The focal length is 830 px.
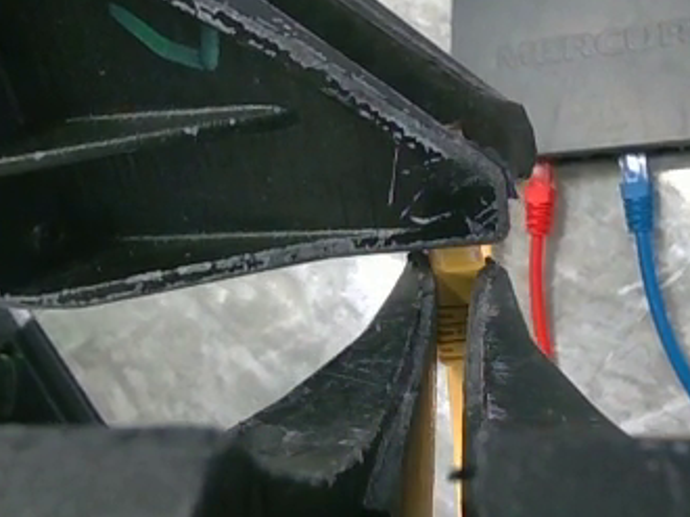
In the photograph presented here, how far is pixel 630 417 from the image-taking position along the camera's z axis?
1.141 feet

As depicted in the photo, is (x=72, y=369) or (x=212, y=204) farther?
(x=72, y=369)

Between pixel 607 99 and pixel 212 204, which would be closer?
pixel 212 204

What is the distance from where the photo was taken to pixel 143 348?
49.9cm

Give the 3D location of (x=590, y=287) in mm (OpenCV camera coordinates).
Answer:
(111, 14, 364)

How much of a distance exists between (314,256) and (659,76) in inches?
10.25

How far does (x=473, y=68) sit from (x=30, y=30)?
0.287m

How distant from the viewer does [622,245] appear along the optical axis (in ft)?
1.179

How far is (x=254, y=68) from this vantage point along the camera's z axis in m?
0.119

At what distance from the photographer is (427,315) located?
0.117 meters

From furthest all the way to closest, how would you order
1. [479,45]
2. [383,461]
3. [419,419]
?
[479,45] → [419,419] → [383,461]

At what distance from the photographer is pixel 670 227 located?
0.348m

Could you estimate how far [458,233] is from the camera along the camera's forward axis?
12.5 centimetres

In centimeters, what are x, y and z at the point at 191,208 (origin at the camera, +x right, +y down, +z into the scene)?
(-2.4, -0.8, 13.6)

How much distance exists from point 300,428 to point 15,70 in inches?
3.16

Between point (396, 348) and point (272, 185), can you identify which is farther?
point (272, 185)

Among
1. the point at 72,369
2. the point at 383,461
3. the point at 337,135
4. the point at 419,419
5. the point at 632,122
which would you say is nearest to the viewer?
the point at 383,461

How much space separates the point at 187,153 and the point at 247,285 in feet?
1.111

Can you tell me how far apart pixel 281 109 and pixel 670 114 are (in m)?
0.260

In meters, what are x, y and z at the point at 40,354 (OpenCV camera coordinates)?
(-0.179, 0.056, 0.536)

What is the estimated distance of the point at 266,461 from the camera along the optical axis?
4.4 cm

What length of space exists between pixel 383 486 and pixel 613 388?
315mm

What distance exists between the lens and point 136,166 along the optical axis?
0.134 metres
